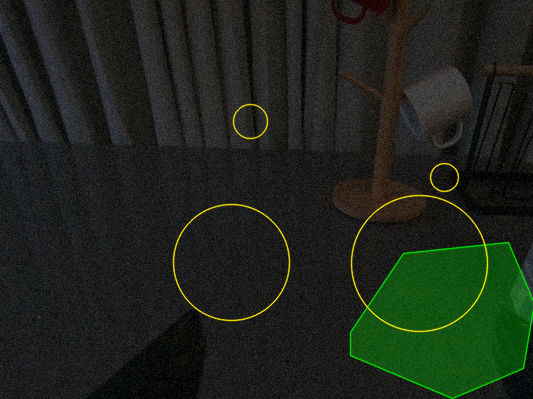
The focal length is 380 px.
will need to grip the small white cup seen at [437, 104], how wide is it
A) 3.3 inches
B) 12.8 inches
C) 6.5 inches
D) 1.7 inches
A
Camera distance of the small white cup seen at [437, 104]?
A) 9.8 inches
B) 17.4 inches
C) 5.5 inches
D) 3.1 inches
B
